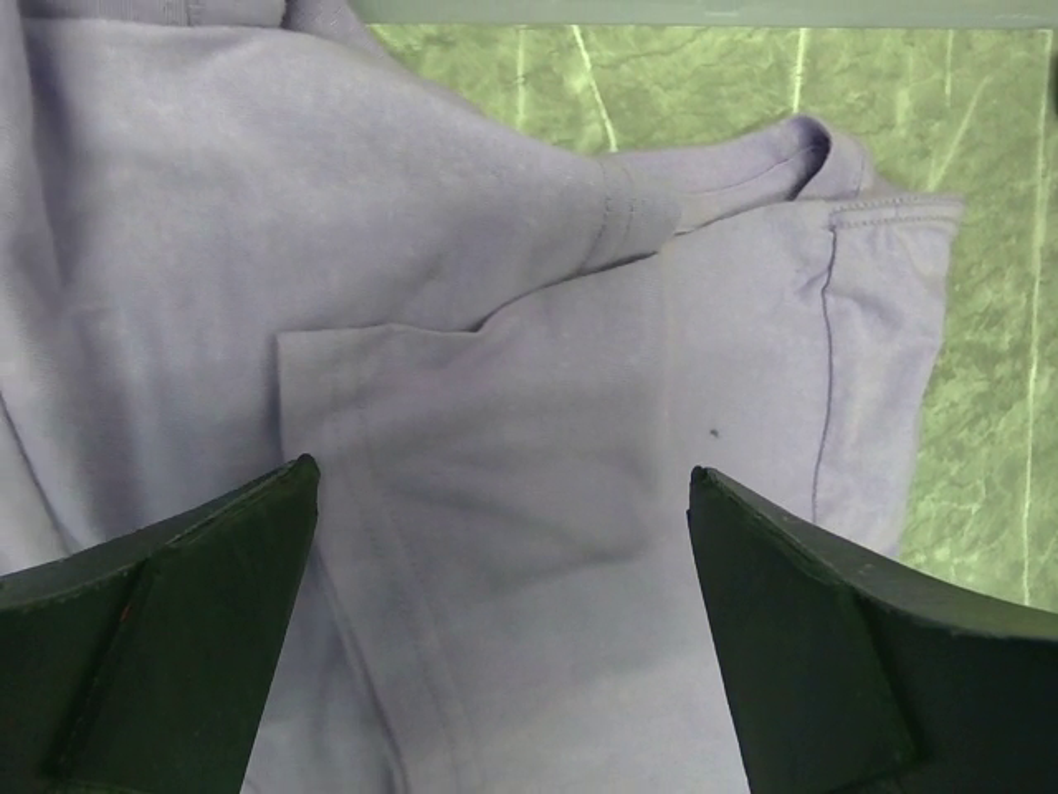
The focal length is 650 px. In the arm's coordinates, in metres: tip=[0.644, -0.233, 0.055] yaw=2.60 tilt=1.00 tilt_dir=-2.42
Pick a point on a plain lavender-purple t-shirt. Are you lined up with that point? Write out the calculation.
Plain lavender-purple t-shirt: pixel (546, 416)
Spot straight below the gripper: (460, 470)
Error right in the picture ≈ 0.025 m
Error up in the picture ≈ 0.015 m
Picture right, in the arm's axes = (cos(yaw), sin(yaw)) = (cos(2.60), sin(2.60)) = (-0.857, 0.516)
Picture up, in the arm's axes = (-sin(yaw), cos(yaw)) = (-0.516, -0.857)
Move = error right × picture right + error up × picture up = 0.025 × (-0.857, 0.516) + 0.015 × (-0.516, -0.857) = (-0.029, 0.000) m
Target = tip + move = (0.644, -0.233) + (-0.029, 0.000) = (0.615, -0.233) m
Distance to move = √((-0.029)² + 0.000²) = 0.029 m
Lined up (within 0.02 m)? 0.029 ≥ 0.02, so no
